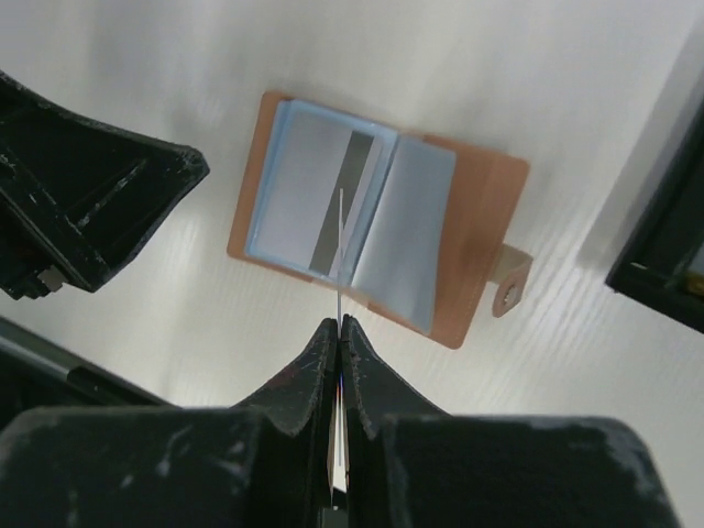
Robot, how far are your fingertips from the thin credit card near (340,264), in cm? 11.7
